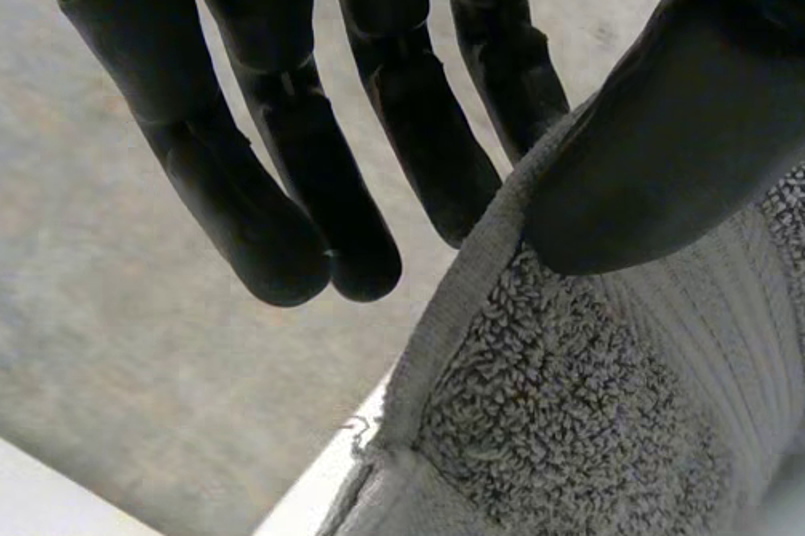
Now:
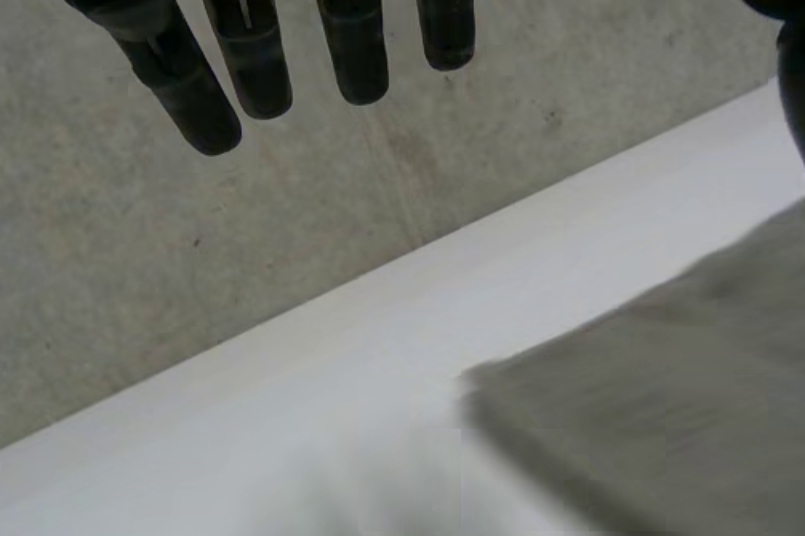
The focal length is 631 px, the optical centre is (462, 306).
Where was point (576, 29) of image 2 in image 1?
out of view
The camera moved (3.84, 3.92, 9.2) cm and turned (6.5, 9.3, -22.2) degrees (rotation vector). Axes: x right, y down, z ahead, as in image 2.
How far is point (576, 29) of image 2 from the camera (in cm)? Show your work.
Same point in image 1: out of view, so can't triangulate
Depth ≈ 73.6 cm
